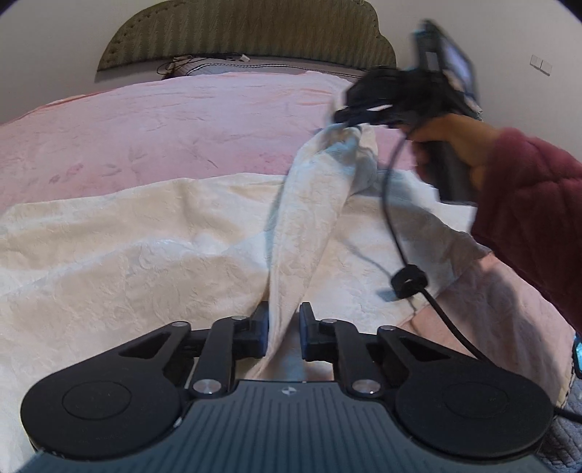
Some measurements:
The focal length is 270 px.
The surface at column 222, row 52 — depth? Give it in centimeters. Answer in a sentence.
It's roughly 111.0 centimetres from the lens.
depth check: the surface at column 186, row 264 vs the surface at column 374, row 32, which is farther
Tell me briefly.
Probably the surface at column 374, row 32.
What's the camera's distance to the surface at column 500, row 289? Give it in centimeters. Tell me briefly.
About 21.3 centimetres.
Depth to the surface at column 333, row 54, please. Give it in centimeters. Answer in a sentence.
It's about 143.2 centimetres away.
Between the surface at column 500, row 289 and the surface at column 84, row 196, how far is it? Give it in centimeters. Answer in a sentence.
They're about 43.0 centimetres apart.
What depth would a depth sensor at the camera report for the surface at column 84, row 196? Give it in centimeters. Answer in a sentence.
It's roughly 20.7 centimetres from the lens.
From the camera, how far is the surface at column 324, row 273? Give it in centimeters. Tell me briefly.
Somewhere near 19.4 centimetres.
